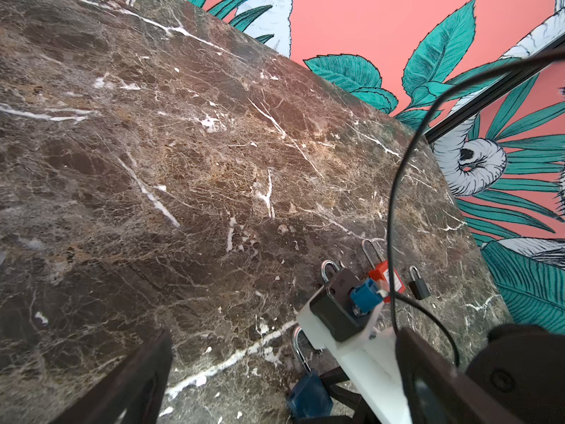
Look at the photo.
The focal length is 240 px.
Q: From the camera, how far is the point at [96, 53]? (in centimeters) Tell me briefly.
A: The depth of the point at [96, 53] is 25.9 centimeters.
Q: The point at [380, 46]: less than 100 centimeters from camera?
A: Yes
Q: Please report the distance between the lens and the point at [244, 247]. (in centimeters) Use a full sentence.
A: The camera sees the point at [244, 247] at a depth of 26.2 centimeters.
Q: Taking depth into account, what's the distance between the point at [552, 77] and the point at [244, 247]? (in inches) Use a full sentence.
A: The direct distance between the point at [552, 77] and the point at [244, 247] works out to 34.8 inches.
